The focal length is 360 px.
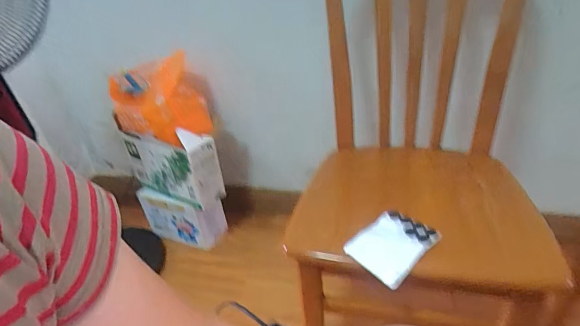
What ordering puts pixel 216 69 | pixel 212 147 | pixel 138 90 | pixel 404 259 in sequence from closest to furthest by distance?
pixel 404 259 < pixel 216 69 < pixel 212 147 < pixel 138 90

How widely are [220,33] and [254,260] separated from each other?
2.340 feet

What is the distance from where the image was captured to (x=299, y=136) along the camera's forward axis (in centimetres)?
126.6

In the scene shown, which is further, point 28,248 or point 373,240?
point 373,240

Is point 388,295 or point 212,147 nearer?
point 388,295

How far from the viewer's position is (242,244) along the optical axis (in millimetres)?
1254

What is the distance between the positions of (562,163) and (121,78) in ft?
4.714

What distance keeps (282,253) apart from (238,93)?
513mm

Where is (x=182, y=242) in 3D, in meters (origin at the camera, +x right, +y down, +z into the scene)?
(-0.389, 0.287, 1.286)

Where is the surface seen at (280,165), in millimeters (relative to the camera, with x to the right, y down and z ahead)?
(-36, 8, 1405)

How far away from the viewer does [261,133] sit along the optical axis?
4.122 ft

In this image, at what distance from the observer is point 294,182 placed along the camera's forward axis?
146.1 cm

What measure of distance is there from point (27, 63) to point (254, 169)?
0.922 metres

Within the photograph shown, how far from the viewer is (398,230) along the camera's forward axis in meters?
0.625

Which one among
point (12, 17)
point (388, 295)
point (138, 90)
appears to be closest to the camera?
point (388, 295)

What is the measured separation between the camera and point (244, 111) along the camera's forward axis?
1.165 m

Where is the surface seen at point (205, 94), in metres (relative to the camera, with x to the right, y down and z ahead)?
(-0.268, -0.216, 1.127)

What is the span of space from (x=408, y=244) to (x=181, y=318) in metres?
0.407

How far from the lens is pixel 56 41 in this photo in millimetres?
1275

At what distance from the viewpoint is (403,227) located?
628 millimetres

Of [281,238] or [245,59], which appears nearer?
[245,59]

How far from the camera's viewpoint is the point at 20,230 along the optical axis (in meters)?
0.181

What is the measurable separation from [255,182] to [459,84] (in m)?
0.841
